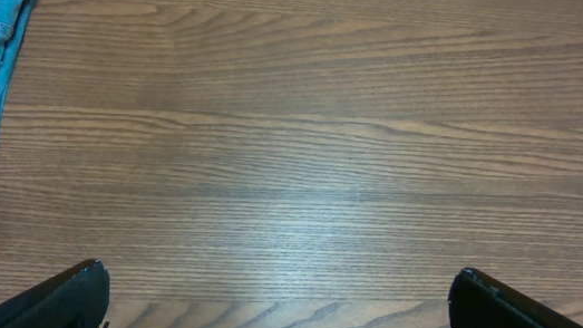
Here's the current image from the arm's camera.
> Looking at this photo, what's the depth of the point at x=347, y=319?
roughly 0.284 m
> Distance of the point at x=52, y=132 from the lens?
roughly 0.303 m
> From where this photo was taken, how far away is the point at x=66, y=61?
roughly 0.327 m
> Camera-to-point at x=136, y=275 range?
roughly 0.274 m
> Is the point at x=531, y=122 or is the point at x=363, y=186 the farther one from the camera?
the point at x=531, y=122
> Range to the point at x=392, y=238?
roughly 0.312 m
> Straight-line distance, the point at x=347, y=319 to the point at x=363, y=186?
roughly 0.110 m
